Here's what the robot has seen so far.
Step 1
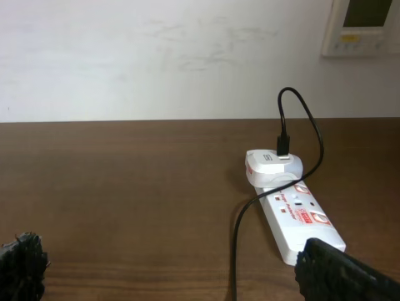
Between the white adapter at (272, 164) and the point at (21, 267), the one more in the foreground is the point at (21, 267).
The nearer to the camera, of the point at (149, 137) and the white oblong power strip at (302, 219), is the white oblong power strip at (302, 219).
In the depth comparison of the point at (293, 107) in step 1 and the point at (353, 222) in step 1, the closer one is the point at (353, 222) in step 1.
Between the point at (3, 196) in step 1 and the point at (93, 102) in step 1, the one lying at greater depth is the point at (93, 102) in step 1.
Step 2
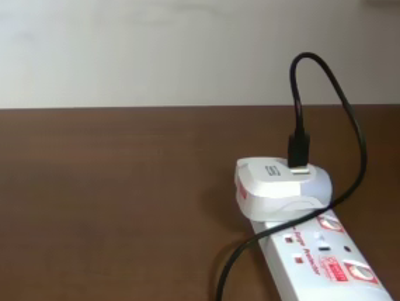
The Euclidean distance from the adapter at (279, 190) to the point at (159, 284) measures 117 millimeters.
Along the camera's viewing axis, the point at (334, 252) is 350 millimeters out.
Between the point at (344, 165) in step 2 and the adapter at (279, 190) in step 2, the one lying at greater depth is the point at (344, 165) in step 2.
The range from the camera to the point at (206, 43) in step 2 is 599 millimeters.
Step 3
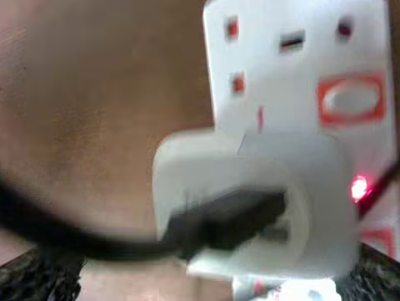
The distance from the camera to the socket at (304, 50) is 96 millimeters.
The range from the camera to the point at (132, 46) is 169 millimeters.
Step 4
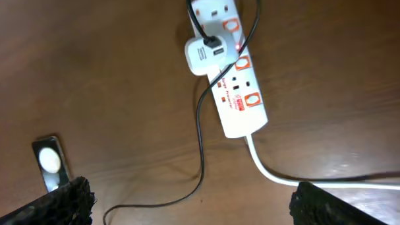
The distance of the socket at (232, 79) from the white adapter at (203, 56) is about 57 millimeters.
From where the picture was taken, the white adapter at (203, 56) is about 282 millimeters away.
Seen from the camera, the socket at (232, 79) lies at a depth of 308 millimeters.
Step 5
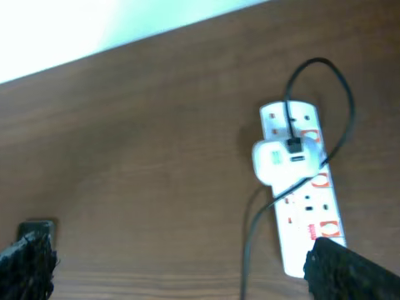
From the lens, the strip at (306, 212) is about 312 millimeters away.
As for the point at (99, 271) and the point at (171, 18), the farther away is the point at (171, 18).
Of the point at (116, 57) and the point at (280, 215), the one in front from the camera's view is the point at (280, 215).
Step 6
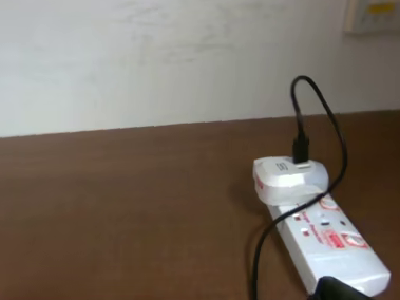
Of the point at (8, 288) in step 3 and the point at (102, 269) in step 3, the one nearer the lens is the point at (8, 288) in step 3.
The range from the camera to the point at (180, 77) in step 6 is 592 millimeters.
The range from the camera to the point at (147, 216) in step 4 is 408 millimeters.
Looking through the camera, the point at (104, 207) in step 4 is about 430 millimeters away.
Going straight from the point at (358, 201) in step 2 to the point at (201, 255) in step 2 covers 177 millimeters.
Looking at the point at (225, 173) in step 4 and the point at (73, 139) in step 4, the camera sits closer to the point at (225, 173) in step 4.
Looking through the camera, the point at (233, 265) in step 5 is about 340 millimeters away.
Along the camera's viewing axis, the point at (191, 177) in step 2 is 474 millimeters out.
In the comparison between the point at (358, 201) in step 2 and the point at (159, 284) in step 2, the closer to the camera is the point at (159, 284) in step 2.
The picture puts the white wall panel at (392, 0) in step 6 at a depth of 575 millimeters.
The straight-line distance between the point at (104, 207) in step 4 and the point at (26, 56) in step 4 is 347 millimeters.
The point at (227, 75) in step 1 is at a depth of 587 millimeters.
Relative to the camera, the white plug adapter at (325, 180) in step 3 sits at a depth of 69 millimeters.
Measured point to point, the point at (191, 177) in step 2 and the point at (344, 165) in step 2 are 170 millimeters apart.
